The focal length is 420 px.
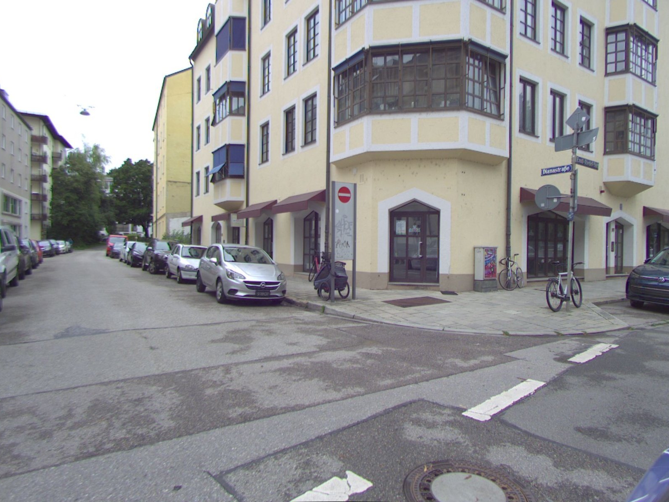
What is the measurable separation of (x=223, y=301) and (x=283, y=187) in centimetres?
854

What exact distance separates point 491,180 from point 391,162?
3.31 meters

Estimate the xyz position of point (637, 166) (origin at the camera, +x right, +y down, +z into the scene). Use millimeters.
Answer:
(12489, -3348, 16786)

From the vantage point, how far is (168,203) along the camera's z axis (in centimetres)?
4008

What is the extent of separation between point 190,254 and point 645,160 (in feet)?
64.0

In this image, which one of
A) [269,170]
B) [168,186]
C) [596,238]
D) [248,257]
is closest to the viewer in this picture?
[248,257]

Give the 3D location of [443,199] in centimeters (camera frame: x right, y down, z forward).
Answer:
(323, -147, 1220)

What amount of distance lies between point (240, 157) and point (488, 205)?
1376 cm

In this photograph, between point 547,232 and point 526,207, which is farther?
point 547,232

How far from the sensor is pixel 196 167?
3034 cm

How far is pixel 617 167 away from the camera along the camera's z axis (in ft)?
54.9

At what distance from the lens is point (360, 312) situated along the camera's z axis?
9.03 metres

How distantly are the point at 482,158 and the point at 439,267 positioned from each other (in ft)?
11.4

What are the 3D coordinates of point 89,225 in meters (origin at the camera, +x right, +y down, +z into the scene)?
(-40.47, -4.08, 69.37)

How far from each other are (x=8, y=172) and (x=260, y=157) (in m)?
37.6

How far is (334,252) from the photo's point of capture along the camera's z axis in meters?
10.4

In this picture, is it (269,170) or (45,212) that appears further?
(45,212)

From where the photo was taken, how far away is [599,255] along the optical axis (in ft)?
54.8

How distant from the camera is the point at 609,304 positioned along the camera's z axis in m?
10.8

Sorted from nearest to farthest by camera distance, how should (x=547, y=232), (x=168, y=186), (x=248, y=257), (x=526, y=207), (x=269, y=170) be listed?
(x=248, y=257), (x=526, y=207), (x=547, y=232), (x=269, y=170), (x=168, y=186)

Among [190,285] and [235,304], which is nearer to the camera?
[235,304]

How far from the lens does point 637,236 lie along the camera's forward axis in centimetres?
1863

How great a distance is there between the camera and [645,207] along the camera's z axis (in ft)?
62.2
